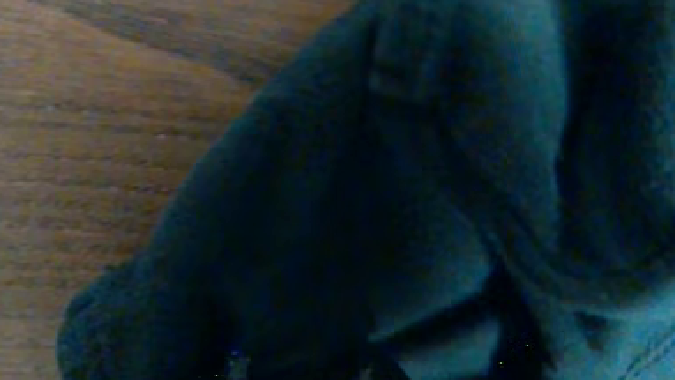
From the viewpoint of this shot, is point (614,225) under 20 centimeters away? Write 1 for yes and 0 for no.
1

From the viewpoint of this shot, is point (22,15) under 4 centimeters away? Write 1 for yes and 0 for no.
0

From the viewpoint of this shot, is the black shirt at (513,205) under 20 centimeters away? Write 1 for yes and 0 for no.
1

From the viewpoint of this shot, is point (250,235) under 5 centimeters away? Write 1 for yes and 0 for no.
0

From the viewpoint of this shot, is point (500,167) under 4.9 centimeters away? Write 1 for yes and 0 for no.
0

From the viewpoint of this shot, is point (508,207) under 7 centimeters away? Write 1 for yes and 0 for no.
0

